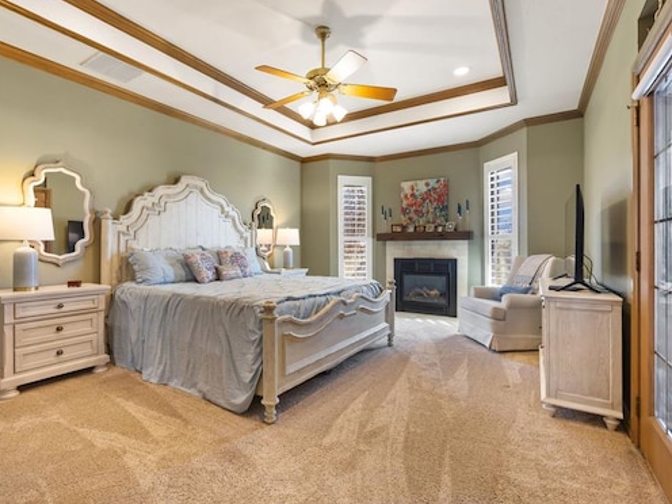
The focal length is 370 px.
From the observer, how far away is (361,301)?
359cm

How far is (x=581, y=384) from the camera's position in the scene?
92.4 inches

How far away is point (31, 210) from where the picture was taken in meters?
2.80

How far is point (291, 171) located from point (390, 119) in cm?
212

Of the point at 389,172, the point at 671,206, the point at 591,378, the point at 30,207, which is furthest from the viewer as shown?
the point at 389,172

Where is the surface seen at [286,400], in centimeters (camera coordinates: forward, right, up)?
(273, -37, -111)

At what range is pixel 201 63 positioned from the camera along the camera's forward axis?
144 inches

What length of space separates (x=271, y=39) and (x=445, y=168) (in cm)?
375

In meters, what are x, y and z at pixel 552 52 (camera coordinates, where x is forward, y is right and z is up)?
(3.17, 1.84, 1.70)

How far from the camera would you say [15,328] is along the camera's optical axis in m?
2.70

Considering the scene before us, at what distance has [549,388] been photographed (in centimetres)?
245

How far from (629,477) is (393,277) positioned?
4785mm

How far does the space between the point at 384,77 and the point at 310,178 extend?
2803 mm

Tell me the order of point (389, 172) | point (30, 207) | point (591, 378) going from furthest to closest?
point (389, 172), point (30, 207), point (591, 378)

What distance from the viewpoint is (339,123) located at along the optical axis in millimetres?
5421

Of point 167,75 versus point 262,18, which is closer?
point 262,18

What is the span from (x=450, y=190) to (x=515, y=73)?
2616 millimetres

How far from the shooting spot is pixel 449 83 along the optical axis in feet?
14.1

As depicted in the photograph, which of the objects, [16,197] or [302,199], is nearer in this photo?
[16,197]

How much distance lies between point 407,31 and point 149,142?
298 cm

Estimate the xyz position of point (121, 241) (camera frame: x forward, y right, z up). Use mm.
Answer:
(3747, -2239, 105)

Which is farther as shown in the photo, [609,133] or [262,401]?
[609,133]

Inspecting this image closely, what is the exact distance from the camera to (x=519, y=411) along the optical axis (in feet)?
8.38
